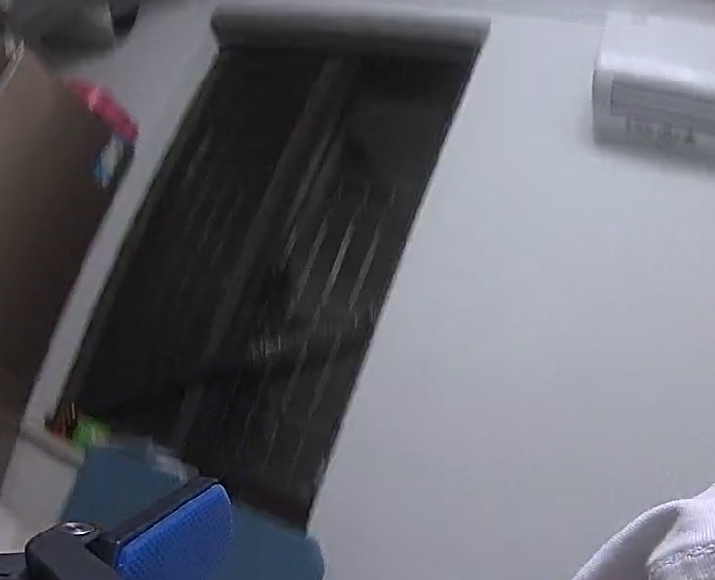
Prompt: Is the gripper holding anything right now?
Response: Nothing that can be seen.

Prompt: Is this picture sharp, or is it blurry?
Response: It is blurry, with the background smeared as if the camera was moving.

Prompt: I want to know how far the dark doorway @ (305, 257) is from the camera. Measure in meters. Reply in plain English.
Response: The distance from the camera to the dark doorway @ (305, 257) is 1.89m.

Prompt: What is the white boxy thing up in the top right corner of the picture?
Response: It looks like a wall-mounted air conditioner.

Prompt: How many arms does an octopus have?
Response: An octopus has eight arms.

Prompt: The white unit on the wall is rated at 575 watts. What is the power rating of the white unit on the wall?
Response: 575 watts

